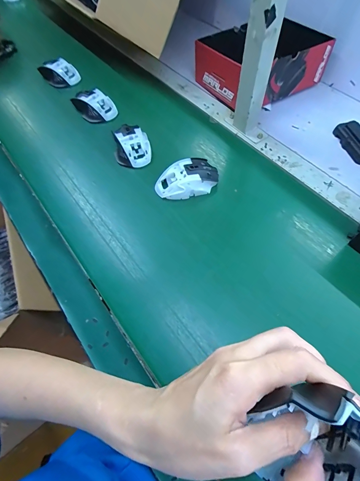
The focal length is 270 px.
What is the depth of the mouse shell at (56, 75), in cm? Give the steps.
Edge pixels: (49, 60), (70, 87)
Physical size ≈ 8.2 cm
Apparent size = √((70 − 49)² + (87 − 60)²) = 34 px
Depth = focal length × physical size ÷ apparent size = 270 × 8.2 ÷ 34 = 65.1 cm
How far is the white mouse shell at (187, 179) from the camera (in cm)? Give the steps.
Edge pixels: (154, 187), (218, 172)
Physical size ≈ 11.7 cm
Apparent size = √((218 − 154)² + (187 − 172)²) = 66 px
Depth = focal length × physical size ÷ apparent size = 270 × 11.7 ÷ 66 = 47.9 cm
